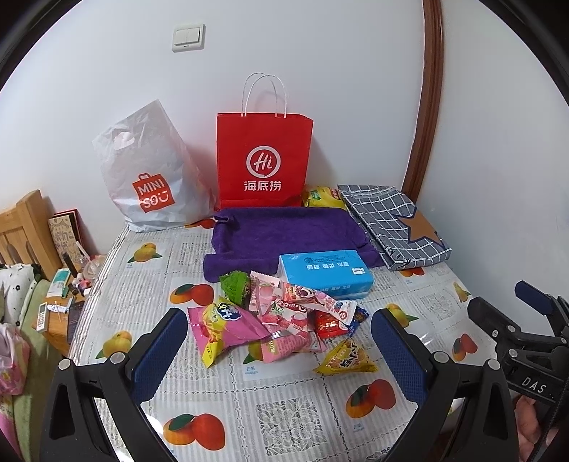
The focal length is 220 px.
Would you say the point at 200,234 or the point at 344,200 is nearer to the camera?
the point at 200,234

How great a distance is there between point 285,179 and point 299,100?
247 millimetres

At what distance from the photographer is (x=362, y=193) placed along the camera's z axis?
67.6 cm

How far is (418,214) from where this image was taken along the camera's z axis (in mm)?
622

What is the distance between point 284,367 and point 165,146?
461mm

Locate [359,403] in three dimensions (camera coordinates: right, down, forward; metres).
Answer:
(0.106, 0.234, 0.222)

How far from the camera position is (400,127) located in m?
0.66

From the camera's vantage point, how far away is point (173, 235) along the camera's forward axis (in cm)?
49.5

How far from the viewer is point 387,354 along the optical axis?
8.3 cm

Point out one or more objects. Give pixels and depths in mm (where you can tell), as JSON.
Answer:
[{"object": "white MINISO bag", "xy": [151, 177], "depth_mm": 421}, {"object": "green packet", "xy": [233, 282], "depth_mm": 335}, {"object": "pink-yellow bag", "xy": [222, 328], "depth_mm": 257}, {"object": "wooden headboard", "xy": [25, 227]}, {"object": "blue tissue box", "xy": [325, 272], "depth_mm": 359}, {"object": "checked grey cloth", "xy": [395, 223], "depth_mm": 601}]

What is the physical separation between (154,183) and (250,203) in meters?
0.26

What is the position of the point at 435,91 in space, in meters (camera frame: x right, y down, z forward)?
(0.538, -0.513, 0.537)

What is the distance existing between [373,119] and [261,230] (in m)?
0.52

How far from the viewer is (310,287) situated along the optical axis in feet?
1.10

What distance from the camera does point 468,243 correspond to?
1.757 feet

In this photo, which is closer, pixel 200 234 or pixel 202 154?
pixel 200 234

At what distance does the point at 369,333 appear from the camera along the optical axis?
0.32 metres

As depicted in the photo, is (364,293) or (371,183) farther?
(371,183)
